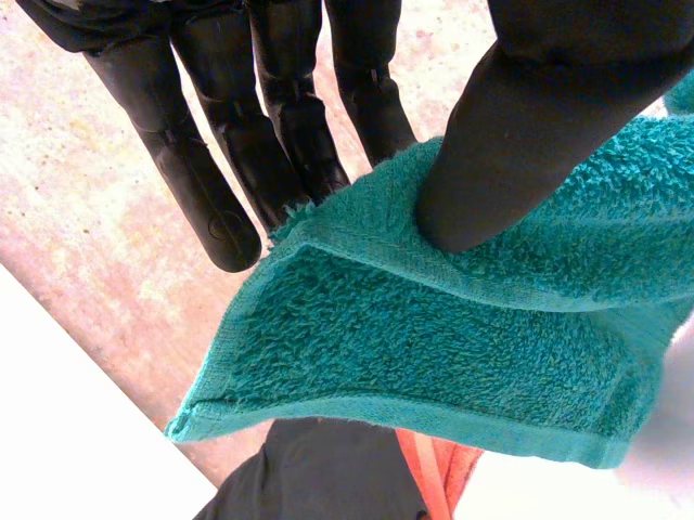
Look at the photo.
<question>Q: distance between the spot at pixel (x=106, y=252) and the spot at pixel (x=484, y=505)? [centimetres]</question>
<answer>62.7 cm or so.</answer>
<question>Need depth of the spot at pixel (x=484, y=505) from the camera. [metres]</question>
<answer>Maybe 0.353 m.</answer>
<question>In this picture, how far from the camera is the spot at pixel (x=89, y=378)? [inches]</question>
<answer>Looks like 25.2 in.</answer>
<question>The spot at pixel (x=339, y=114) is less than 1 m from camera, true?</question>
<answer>yes</answer>
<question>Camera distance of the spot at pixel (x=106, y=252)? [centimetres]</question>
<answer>It's about 66.9 cm away.</answer>
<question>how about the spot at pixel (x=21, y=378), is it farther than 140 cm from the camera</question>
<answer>no</answer>
